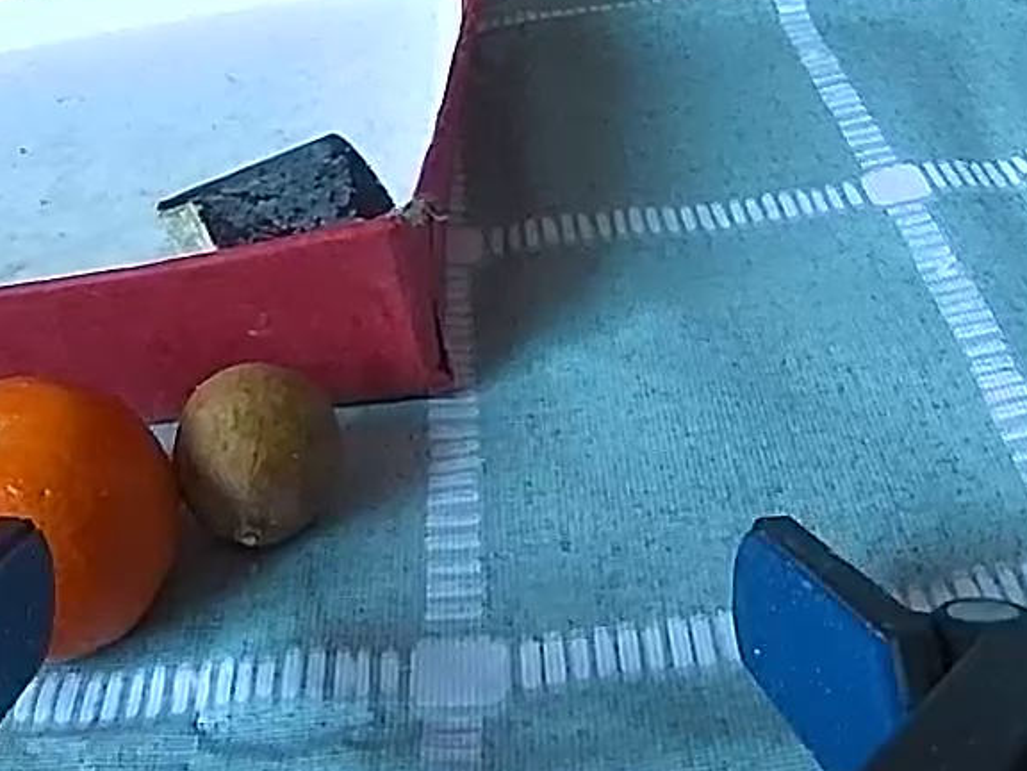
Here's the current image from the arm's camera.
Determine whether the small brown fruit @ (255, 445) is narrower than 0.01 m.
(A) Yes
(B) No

(B) No

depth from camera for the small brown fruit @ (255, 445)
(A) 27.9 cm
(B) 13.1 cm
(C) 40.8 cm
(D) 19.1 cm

(D) 19.1 cm

